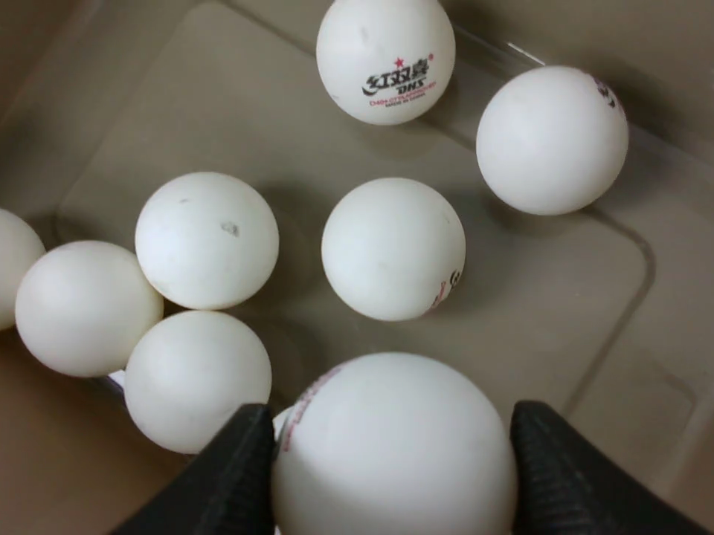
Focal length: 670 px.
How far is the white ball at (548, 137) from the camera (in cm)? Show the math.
Physical size ≈ 3.8 cm
Edges: (500, 89), (603, 192)
Size in the image = √((603 - 500)² + (192 - 89)²) = 146 px
Depth = focal length · physical size / size in the image = 670 · 3.8 / 146 = 17.4 cm
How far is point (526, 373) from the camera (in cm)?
19.6
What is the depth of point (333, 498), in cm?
9.5
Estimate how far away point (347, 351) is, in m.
0.205
